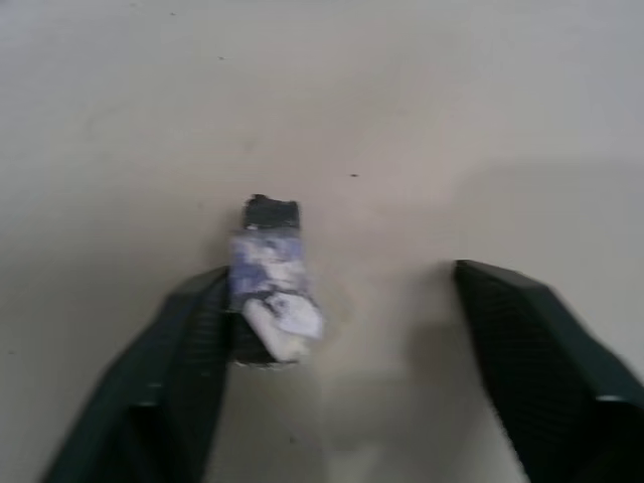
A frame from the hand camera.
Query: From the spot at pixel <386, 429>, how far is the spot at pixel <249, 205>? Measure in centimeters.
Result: They're about 6.3 centimeters apart.
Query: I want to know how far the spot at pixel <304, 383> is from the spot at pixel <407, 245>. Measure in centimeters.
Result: Somewhere around 4.6 centimeters.
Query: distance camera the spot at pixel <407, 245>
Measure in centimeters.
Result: I'd say 11.0 centimeters.
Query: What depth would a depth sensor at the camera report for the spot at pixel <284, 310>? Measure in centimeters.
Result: Close to 8.3 centimeters.
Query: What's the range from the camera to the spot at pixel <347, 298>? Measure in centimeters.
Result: Its depth is about 10.5 centimeters.
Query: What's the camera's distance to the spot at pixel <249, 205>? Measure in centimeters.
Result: It's 10.1 centimeters away.
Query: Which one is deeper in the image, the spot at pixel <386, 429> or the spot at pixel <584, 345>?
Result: The spot at pixel <386, 429> is the more distant one.
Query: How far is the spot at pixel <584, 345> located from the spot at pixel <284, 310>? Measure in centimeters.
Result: Looks like 5.4 centimeters.
